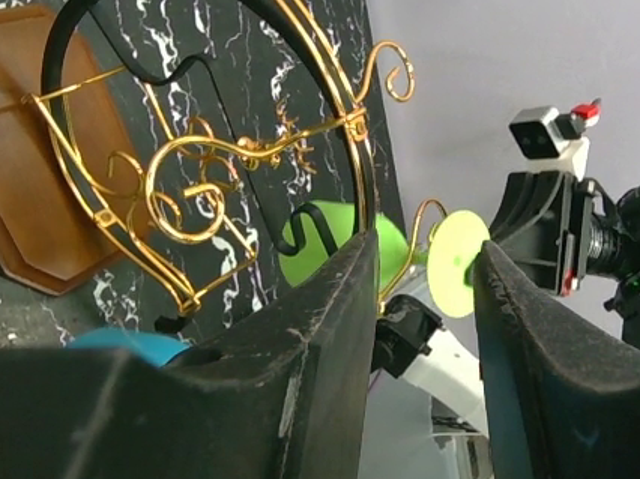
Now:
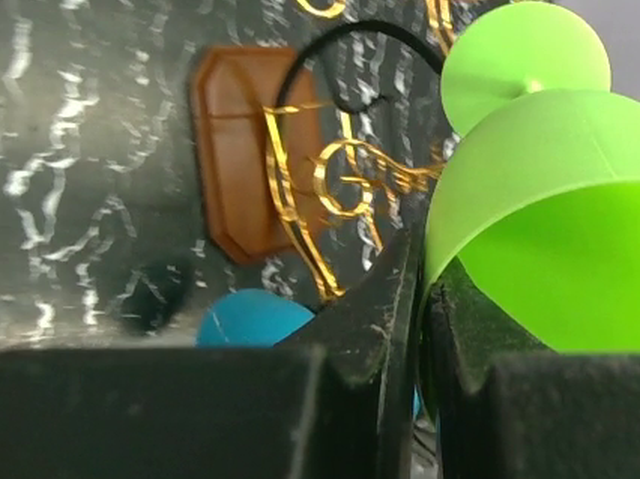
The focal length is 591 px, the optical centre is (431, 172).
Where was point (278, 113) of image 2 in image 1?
[52, 97]
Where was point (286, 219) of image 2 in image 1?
[103, 225]
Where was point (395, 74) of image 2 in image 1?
[194, 14]
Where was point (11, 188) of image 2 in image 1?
out of view
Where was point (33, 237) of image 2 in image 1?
out of view
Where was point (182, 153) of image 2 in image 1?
out of view
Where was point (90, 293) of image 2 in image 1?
out of view
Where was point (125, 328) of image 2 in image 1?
out of view
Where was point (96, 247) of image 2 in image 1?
out of view
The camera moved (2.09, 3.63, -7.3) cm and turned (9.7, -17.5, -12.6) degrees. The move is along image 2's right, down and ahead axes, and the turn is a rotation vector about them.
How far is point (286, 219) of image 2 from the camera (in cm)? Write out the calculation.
In image 1: (103, 225)
Lens distortion: small
Without the rotation = (103, 225) rotated by (-9.7, 17.5, 12.6) degrees = (292, 268)
Parallax in y = 268 - 219 = 49 px
Pixels from centre = 268 - 172 = 96 px
Depth = (focal length * move down - pixels from centre * move ahead) / parallax = (591 * 3.63 - 96 * (-7.3)) / 49 = (2145.33 - (-700.8)) / 49 = 2846.13 / 49 = 58.1 cm
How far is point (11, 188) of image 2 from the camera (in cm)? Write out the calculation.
In image 1: out of view, so can't triangulate
Depth by eye ~ 45.2 cm
